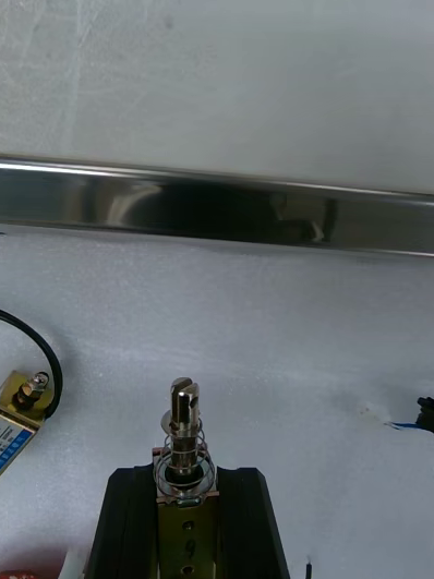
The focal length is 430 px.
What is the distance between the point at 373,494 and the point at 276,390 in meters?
0.057

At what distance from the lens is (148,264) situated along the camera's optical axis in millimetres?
110

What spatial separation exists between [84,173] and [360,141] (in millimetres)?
67

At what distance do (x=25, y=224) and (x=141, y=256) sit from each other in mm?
36

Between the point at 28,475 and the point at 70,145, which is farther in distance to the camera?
the point at 28,475

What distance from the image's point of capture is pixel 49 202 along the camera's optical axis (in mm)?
75

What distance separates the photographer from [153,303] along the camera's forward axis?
0.376 feet

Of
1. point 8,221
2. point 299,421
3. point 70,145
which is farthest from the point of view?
point 299,421

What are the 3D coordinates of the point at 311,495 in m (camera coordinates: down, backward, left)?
(0.070, -0.148, -0.032)

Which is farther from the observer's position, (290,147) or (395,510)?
(395,510)

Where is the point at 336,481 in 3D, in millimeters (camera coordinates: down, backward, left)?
(64, -146, -40)

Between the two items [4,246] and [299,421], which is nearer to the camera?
[4,246]

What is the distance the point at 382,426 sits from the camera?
5.44 inches

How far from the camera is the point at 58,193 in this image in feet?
0.244

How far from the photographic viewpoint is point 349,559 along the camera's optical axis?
16.3 cm

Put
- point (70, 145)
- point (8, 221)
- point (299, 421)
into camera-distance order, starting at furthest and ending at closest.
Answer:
point (299, 421), point (70, 145), point (8, 221)

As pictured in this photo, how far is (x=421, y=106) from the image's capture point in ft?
0.336

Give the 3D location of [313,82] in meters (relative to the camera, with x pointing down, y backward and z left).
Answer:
(-0.047, -0.098, -0.022)

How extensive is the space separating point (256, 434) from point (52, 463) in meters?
0.066

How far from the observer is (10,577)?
0.463ft

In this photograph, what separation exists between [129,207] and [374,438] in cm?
11.1

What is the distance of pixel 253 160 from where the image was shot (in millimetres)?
104
